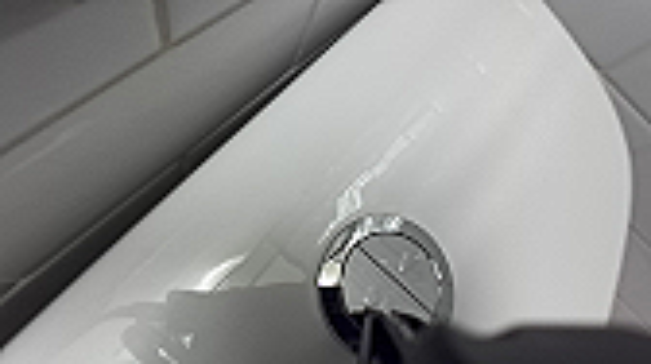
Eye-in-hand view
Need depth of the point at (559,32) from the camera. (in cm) 24.0
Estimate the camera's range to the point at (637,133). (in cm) 29.1
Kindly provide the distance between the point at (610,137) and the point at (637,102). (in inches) 3.5
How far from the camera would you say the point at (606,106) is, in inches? 8.8
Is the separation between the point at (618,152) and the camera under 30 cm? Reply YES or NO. YES
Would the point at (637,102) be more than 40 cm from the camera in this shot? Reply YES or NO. NO
